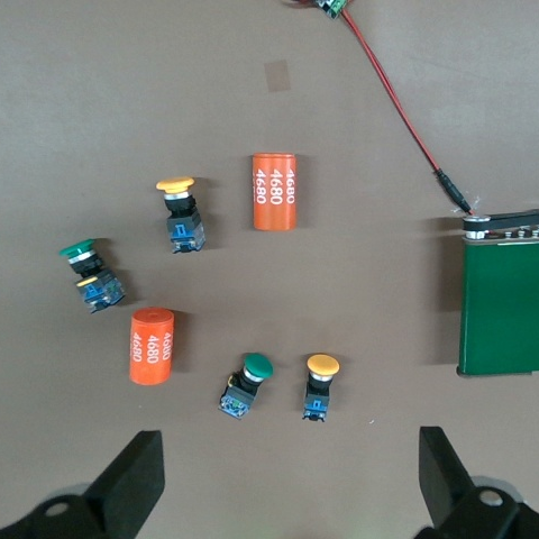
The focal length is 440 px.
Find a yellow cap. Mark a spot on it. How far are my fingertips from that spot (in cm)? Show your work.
Where the fingertips would meet: pixel (294, 438), depth ≈ 16.4 cm
Yellow cap: pixel (174, 185), depth ≈ 44.5 cm
Ahead = object depth − fingertip depth = 44.5 − 16.4 = 28.1 cm
Right of the fingertips ≈ -14.0 cm
Down from the fingertips ≈ -15.3 cm
Distance = √(ahead² + right² + down²) = √(28.1² + (-14.0)² + (-15.3)²) = 34.9 cm
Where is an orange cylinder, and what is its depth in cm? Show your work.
Pixel: (274, 168)
Edges: (274, 153), (274, 230)
Apparent size = 230 − 153 = 77 px
Physical size ≈ 7.9 cm
Depth = focal length × physical size / apparent size = 440 × 7.9 / 77 = 45.1 cm
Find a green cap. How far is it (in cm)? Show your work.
Pixel: (258, 365)
Edges: (245, 362), (272, 369)
Apparent size = √((272 − 245)² + (369 − 362)²) = 28 px
Physical size ≈ 3.5 cm
Depth = focal length × physical size / apparent size = 440 × 3.5 / 28 = 55.0 cm
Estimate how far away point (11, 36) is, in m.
0.435
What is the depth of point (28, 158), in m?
0.469
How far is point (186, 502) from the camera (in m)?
0.608
